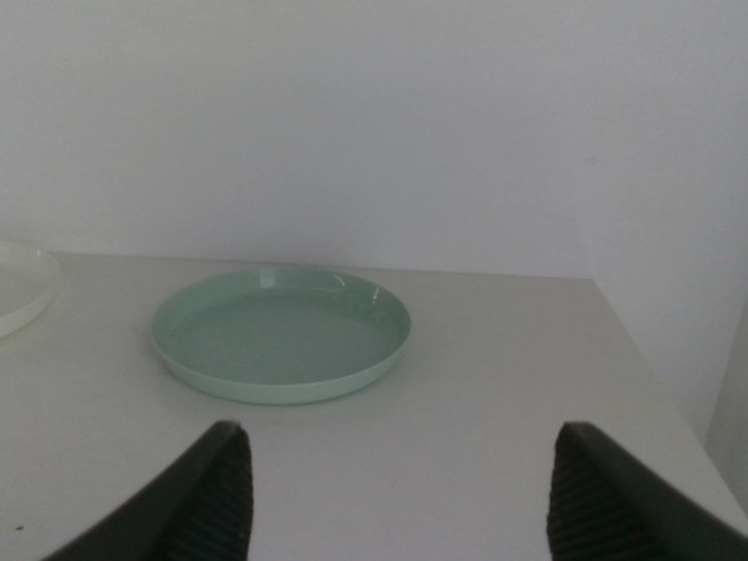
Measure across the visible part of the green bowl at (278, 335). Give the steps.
Real size ~ 18.1 cm
Edge pixels: (153, 336), (407, 336)
Apparent size = 407 - 153 = 254 px
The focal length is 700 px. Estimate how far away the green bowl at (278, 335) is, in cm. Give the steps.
Depth = focal length * real size / apparent size = 700 * 18.1 / 254 = 49.9 cm
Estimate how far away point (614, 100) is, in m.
0.582
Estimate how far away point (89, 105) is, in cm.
60.3
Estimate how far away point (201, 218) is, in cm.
64.4
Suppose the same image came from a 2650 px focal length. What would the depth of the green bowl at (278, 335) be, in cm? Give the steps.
Depth = focal length * real size / apparent size = 2650 * 18.1 / 254 = 188.8 cm
